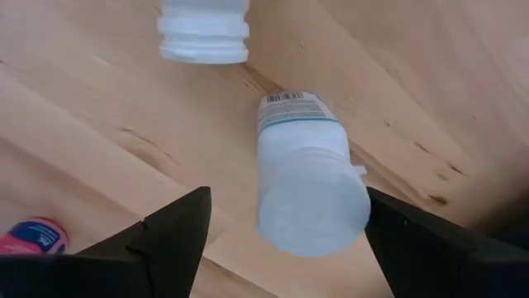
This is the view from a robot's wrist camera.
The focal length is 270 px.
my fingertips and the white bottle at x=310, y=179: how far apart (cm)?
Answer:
Close to 2.6 centimeters.
